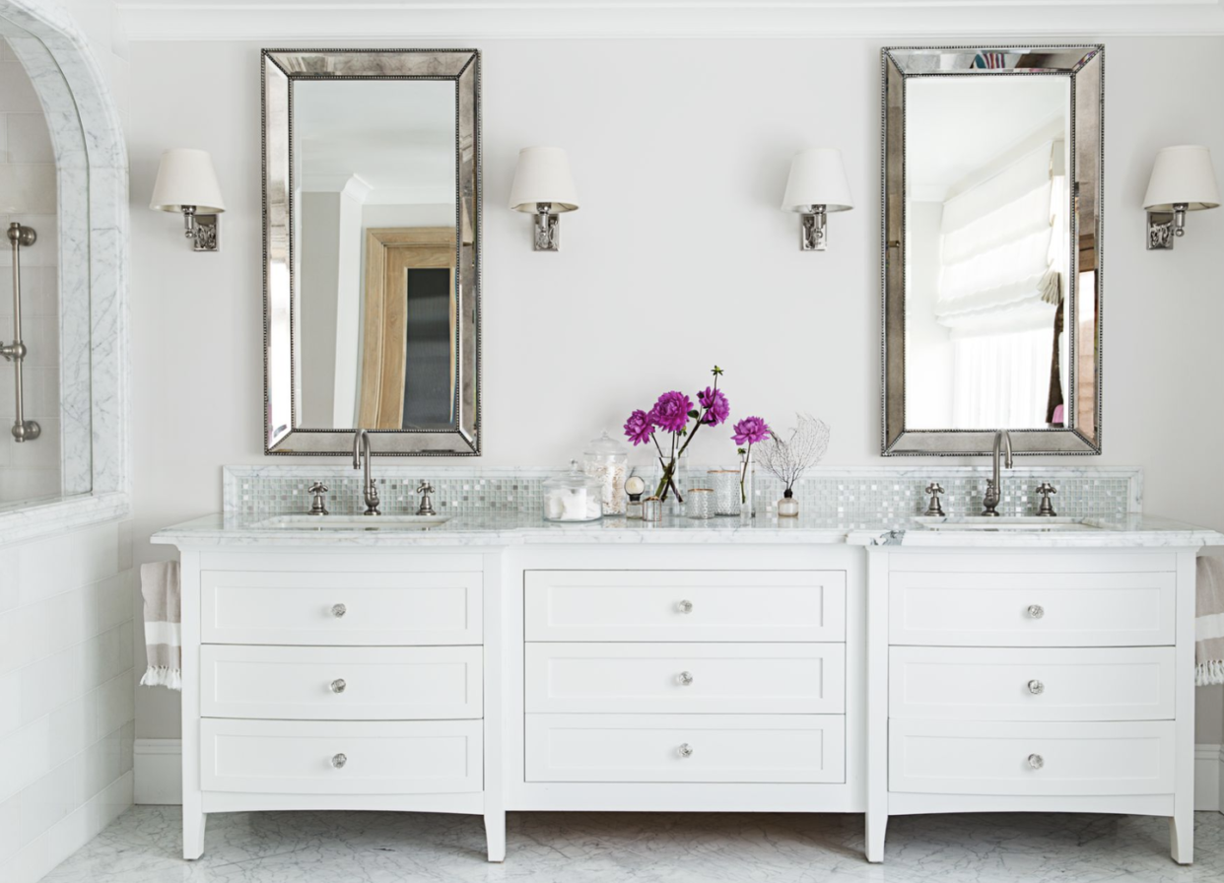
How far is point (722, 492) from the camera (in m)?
2.697
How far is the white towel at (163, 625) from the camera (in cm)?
250.6
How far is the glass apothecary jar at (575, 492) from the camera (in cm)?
253.5
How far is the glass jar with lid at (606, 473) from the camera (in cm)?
270.1
